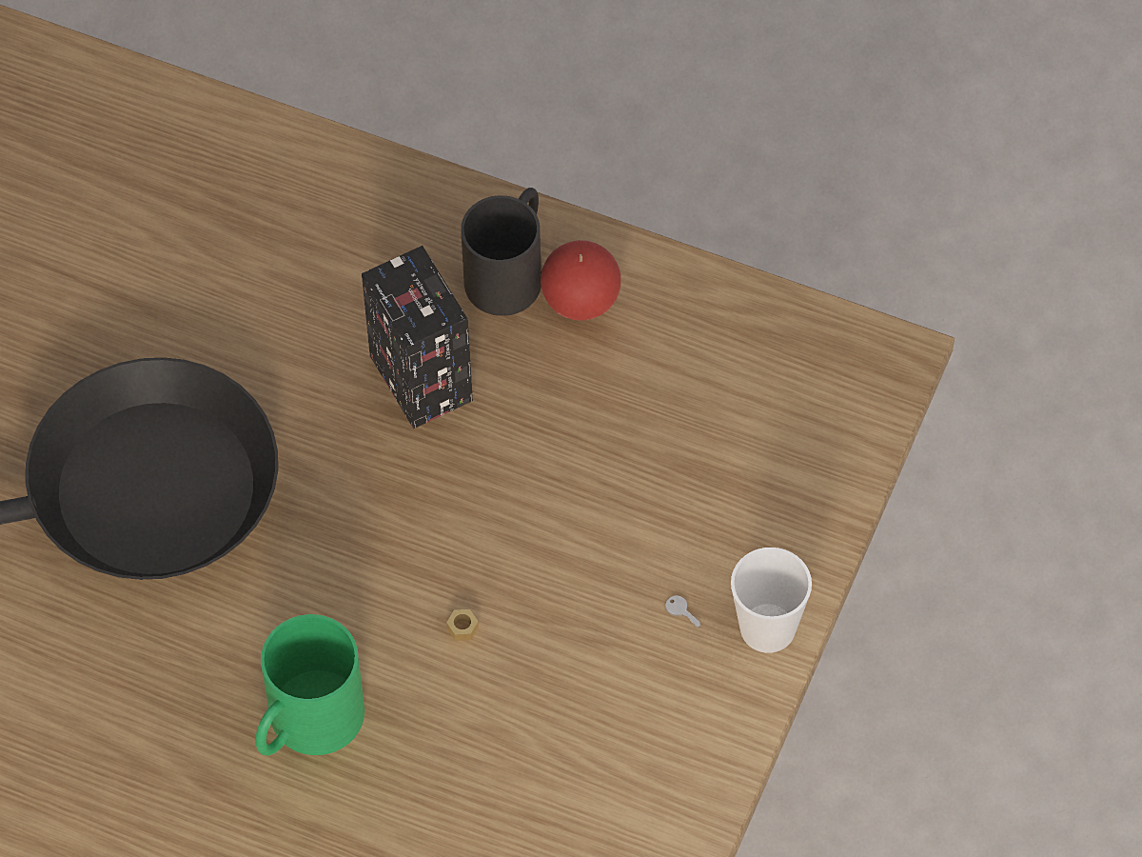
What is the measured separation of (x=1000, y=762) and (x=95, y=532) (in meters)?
1.235

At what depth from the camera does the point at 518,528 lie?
12.661 ft

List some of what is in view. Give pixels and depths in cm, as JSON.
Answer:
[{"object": "pan", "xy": [149, 468], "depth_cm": 389.0}, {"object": "mug", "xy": [502, 253], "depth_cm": 400.5}]

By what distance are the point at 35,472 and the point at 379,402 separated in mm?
338

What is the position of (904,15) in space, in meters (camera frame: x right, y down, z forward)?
(0.420, -0.519, 5.112)

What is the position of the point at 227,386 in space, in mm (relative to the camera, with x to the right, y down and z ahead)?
(-329, -41, 3893)

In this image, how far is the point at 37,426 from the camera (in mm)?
3867

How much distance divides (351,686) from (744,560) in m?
0.381

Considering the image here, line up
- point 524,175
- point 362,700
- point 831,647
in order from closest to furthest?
point 362,700
point 831,647
point 524,175

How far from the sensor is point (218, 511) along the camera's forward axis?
3.866 m

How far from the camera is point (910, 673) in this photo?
4.664 meters

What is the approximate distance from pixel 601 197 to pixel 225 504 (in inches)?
48.23

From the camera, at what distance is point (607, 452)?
389.9 centimetres

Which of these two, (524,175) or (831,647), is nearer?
(831,647)

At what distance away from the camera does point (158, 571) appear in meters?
3.835

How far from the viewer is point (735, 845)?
3699 millimetres

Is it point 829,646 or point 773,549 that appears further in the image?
point 829,646

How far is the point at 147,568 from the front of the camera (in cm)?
383.7
